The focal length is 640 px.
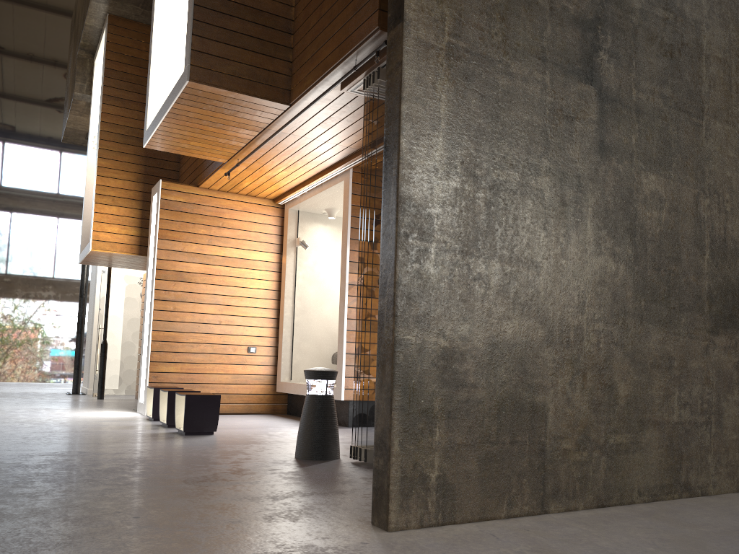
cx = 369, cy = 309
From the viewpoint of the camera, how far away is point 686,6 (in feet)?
13.4

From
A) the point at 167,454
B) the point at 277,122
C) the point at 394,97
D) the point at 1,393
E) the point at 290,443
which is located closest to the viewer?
the point at 394,97

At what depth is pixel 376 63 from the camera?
4844 millimetres

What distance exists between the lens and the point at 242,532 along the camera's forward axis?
8.81ft

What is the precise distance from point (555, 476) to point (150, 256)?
22.4ft

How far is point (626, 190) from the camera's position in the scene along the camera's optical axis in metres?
3.68

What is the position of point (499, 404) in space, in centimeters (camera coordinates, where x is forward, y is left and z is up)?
(312, -63, -47)

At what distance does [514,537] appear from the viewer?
275 cm

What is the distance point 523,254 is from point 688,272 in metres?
1.35

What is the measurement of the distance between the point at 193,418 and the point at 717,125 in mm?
4953

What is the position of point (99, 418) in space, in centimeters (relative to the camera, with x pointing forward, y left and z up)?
(752, 317, -129)

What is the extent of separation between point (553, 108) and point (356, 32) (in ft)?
6.44

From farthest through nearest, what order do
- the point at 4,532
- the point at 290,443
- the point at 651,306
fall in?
the point at 290,443 > the point at 651,306 > the point at 4,532

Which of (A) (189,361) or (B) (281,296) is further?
(B) (281,296)

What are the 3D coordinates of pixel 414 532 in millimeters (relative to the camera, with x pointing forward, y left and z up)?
(2781, -196, -974)

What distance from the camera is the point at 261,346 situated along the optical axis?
8998mm

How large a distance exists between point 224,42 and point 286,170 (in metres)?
2.32

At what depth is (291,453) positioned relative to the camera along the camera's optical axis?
5.13 metres

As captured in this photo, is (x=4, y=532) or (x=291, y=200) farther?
(x=291, y=200)

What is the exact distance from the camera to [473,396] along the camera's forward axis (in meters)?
3.04

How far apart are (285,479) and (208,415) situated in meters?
2.46

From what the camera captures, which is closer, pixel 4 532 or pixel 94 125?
pixel 4 532

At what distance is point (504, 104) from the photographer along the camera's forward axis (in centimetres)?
326
